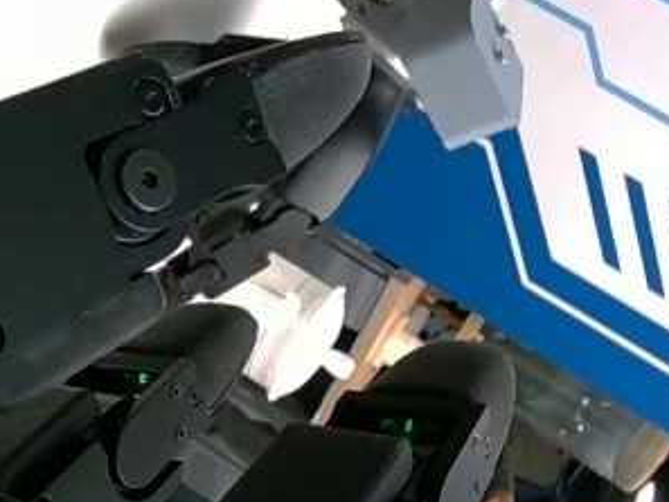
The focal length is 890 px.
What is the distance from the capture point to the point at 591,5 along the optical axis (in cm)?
108.2

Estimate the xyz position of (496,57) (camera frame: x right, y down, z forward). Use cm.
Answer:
(6.0, -7.1, 34.1)

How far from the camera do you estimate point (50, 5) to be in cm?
34.5

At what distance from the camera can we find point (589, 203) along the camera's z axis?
1151 millimetres

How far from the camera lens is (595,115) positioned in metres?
1.117

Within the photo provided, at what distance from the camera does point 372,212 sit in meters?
1.296

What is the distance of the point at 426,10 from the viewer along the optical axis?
1.118 feet

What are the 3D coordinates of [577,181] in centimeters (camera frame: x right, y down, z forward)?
(30.9, -8.7, 115.0)

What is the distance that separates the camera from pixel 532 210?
1.188 metres

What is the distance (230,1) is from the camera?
48.3 centimetres

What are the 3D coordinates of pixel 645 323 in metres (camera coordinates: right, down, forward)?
(0.406, 0.095, 1.161)

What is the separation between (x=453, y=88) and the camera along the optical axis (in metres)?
0.325

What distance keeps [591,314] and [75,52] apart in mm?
947
